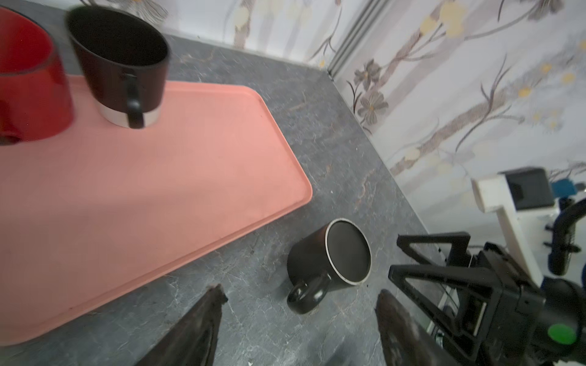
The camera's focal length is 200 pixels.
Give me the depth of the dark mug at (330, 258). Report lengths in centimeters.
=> Somewhere near 24.1 cm.
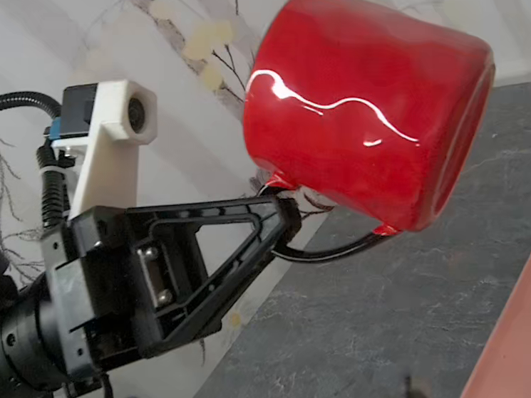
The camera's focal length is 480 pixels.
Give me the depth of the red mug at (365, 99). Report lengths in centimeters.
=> Somewhere near 18.0 cm.
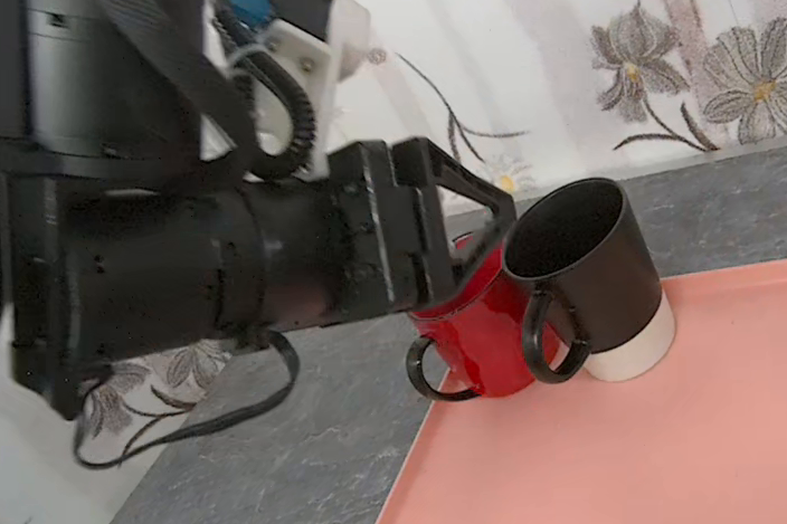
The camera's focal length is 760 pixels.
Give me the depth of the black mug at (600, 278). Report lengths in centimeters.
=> Somewhere near 45.1 cm.
